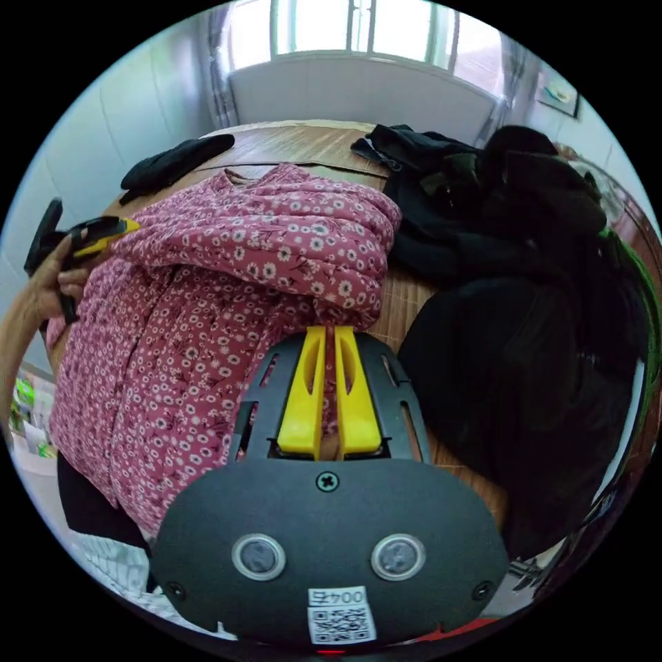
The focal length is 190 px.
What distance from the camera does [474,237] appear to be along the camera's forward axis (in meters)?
0.201

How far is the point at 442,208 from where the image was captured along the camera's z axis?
1.020ft

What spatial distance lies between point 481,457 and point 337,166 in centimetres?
66.8

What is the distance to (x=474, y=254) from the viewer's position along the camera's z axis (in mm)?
204

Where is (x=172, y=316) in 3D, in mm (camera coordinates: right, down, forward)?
(-209, -28, 199)

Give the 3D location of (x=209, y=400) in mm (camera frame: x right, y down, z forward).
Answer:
(-125, 63, 166)

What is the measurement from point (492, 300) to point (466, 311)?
0.035m

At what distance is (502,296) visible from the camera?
0.169 meters

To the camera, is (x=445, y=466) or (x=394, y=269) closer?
(x=445, y=466)

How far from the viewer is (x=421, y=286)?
270 millimetres

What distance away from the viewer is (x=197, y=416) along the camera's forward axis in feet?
0.523

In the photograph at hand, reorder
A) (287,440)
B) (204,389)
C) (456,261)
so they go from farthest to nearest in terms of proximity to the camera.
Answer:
(456,261), (204,389), (287,440)

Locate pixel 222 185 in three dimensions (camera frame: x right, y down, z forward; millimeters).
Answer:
(-256, -350, 319)

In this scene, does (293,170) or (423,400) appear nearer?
(423,400)

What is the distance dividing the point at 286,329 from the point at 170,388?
0.150 m

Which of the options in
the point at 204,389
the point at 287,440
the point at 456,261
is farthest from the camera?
the point at 456,261

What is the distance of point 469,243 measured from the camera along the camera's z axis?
0.206 meters

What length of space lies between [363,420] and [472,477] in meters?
0.245

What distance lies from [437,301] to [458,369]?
87mm

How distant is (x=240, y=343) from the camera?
193 mm

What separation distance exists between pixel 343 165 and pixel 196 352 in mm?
564

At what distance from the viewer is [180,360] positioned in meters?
0.178

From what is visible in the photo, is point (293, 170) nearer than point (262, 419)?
No
